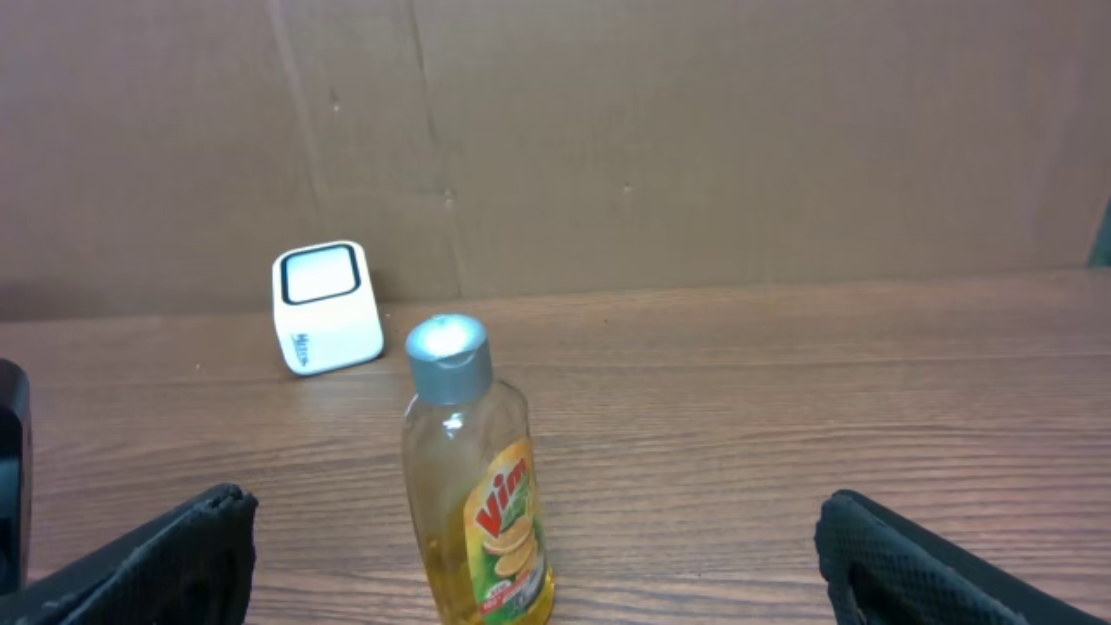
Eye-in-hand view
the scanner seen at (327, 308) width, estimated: 4 in
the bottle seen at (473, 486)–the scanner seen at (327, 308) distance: 14 in
